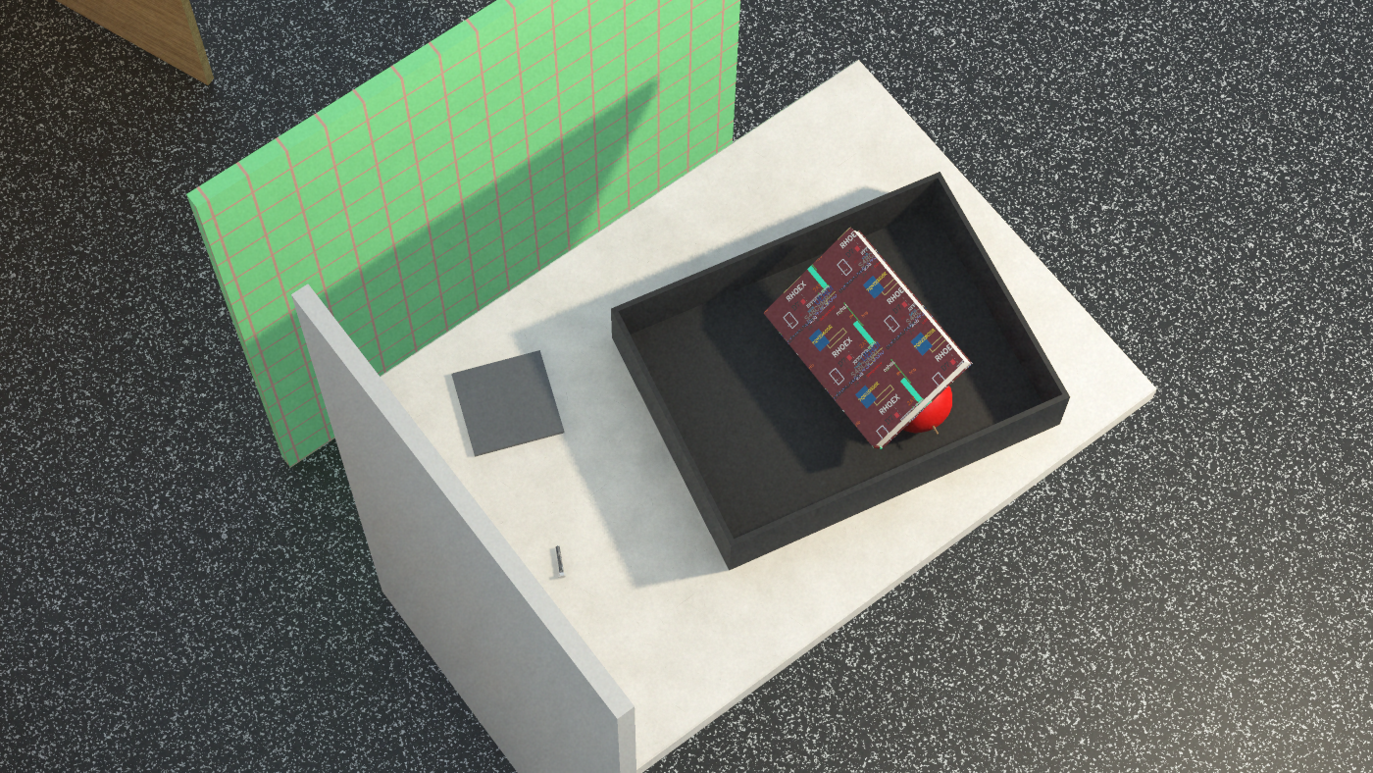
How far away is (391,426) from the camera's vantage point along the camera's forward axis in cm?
242.3

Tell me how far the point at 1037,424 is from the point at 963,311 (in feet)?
0.55

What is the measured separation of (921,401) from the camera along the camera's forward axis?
262.0cm

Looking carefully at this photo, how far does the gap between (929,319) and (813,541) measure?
26.6 centimetres

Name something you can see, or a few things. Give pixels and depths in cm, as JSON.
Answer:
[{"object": "tile", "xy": [507, 403], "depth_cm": 271.7}]

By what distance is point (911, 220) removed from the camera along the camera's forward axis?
2816 mm

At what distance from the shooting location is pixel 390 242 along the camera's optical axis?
303.9cm

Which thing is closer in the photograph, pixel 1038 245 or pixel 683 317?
pixel 683 317

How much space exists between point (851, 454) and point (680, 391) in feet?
0.66

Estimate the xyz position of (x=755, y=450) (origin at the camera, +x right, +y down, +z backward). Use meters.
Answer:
(0.075, 0.070, -2.701)

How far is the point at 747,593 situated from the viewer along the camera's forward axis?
8.655 ft

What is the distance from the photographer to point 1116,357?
2753mm

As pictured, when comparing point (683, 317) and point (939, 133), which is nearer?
point (683, 317)

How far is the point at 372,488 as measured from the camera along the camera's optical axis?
110.14 inches

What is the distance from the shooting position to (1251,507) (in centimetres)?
335.8

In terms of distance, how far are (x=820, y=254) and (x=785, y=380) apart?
159mm

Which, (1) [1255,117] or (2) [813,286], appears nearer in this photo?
(2) [813,286]

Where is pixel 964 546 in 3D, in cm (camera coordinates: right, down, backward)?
(37.1, 21.4, -333.1)
